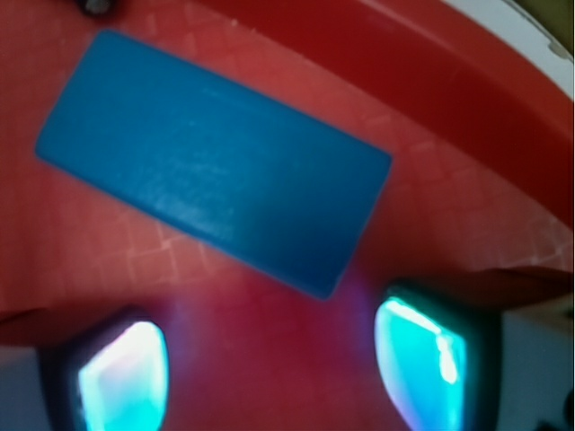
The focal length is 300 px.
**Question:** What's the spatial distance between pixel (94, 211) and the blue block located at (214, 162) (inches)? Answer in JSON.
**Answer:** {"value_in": 1.5}

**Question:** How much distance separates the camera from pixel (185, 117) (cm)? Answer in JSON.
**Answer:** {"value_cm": 8.4}

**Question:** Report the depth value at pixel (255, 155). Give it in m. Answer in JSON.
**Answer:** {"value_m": 0.083}

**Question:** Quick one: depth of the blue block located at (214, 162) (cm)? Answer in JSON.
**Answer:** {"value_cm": 8.3}

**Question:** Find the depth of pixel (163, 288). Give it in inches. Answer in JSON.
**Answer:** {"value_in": 3.3}

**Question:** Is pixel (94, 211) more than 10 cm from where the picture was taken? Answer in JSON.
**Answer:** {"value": false}

